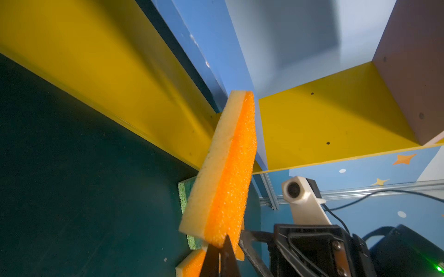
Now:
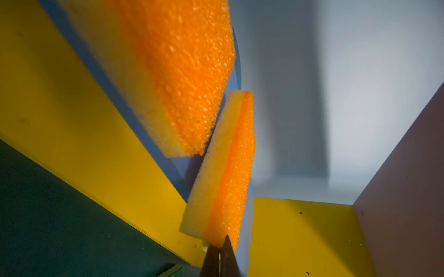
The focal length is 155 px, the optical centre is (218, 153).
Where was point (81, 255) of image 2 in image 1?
[78, 148]
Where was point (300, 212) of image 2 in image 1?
[312, 93]
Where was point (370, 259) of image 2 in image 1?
[398, 104]
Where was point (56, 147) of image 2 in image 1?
out of view
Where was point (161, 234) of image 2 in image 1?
[168, 141]
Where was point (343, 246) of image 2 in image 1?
[364, 104]
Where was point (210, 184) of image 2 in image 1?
moved
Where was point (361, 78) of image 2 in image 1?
out of view
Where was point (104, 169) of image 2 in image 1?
[58, 50]
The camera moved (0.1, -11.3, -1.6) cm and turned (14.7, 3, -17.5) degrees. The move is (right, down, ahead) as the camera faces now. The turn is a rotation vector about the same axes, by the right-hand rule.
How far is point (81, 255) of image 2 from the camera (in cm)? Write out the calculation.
Same point in image 1: (78, 148)
Lens distortion: small, but non-square pixels can throw off triangulation
Depth ≈ 16.9 cm
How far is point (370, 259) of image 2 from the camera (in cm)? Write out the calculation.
Same point in image 1: (398, 104)
Lens distortion: small, but non-square pixels can throw off triangulation
Depth ≈ 32.4 cm
